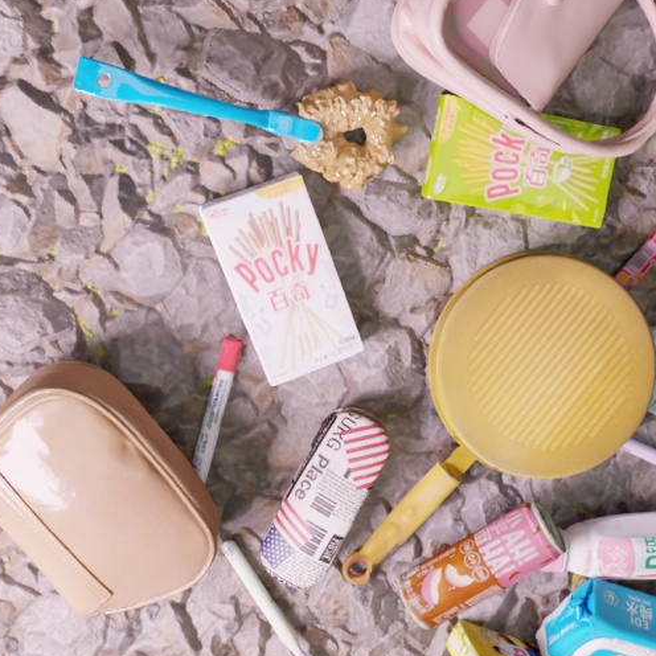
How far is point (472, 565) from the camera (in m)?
1.06
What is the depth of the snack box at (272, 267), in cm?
98.8
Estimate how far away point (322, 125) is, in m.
0.90
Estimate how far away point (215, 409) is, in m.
1.00
